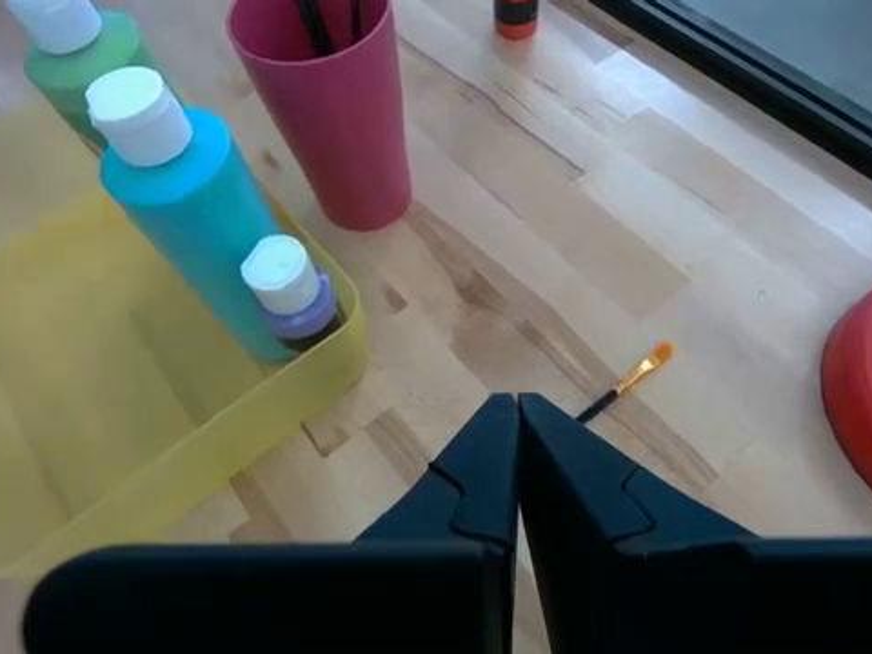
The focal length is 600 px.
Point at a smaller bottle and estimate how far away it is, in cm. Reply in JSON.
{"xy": [84, 39], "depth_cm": 24.0}
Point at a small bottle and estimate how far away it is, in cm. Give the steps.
Location: (295, 291)
Edge pixels: (262, 306), (325, 273)
Apparent size = √((325 − 262)² + (306 − 273)²) = 71 px
Actual size ≈ 2.9 cm
Distance = focal length × actual size / apparent size = 600 × 2.9 / 71 = 24.5 cm
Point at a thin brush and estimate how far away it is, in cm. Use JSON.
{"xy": [662, 353], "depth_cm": 31.6}
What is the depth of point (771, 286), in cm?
33.2
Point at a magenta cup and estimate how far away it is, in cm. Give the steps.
Location: (331, 97)
Edge pixels: (272, 118), (402, 105)
Apparent size = √((402 − 272)² + (118 − 105)²) = 131 px
Actual size ≈ 6.5 cm
Distance = focal length × actual size / apparent size = 600 × 6.5 / 131 = 29.8 cm
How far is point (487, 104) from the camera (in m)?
0.414
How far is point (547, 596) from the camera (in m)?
0.088
